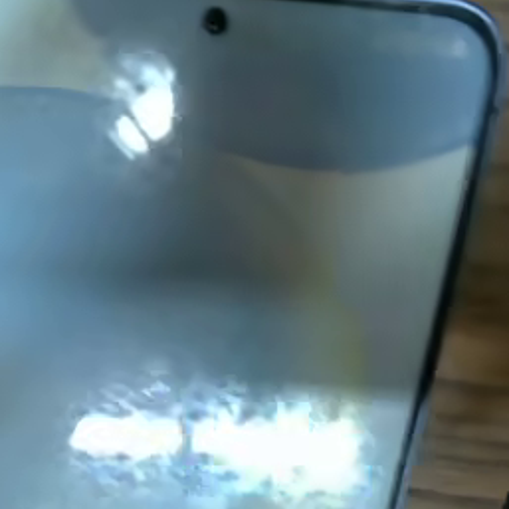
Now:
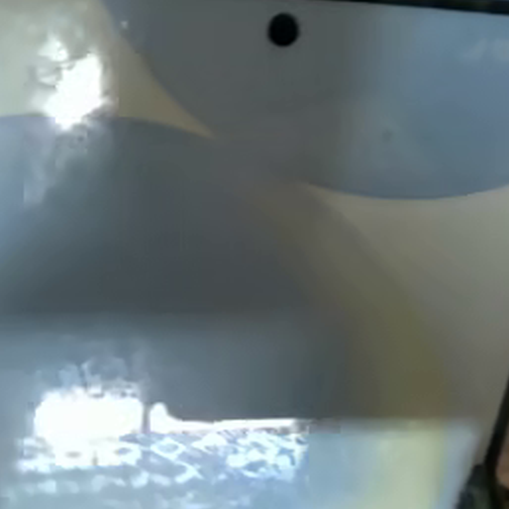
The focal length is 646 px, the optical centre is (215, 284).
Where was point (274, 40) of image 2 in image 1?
[207, 29]
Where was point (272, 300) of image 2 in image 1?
[213, 256]
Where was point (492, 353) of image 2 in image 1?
[410, 314]
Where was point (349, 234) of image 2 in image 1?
[279, 199]
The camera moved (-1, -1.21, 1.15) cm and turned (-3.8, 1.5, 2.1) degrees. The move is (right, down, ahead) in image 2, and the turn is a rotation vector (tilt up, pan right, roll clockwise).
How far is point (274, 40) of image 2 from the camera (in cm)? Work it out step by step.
Same point in image 1: (207, 29)
Lens distortion: small
Corrected for the turn = (207, 29) rotated by (3.8, -1.5, -2.1) degrees = (179, -21)
Parallax in x = 179 - 274 = -95 px
Pixels from centre = 179 - 215 = -36 px
Depth = (focal length · move right - pixels from centre · move ahead) / parallax = (646 · (-1) - (-36) · 1.15) / (-95) = (-646 - (-41.4)) / (-95) = -604.6 / (-95) = 6.4 cm
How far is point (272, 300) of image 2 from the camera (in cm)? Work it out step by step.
Same point in image 1: (213, 256)
Lens distortion: small
Corrected for the turn = (213, 256) rotated by (3.8, -1.5, -2.1) degrees = (194, 213)
Parallax in y = 213 - 300 = -87 px
Pixels from centre = 213 - 284 = -71 px
Depth = (focal length · move down - pixels from centre · move ahead) / parallax = (646 · (-1.21) - (-71) · 1.15) / (-87) = (-781.66 - (-81.65)) / (-87) = -700.01 / (-87) = 8.0 cm
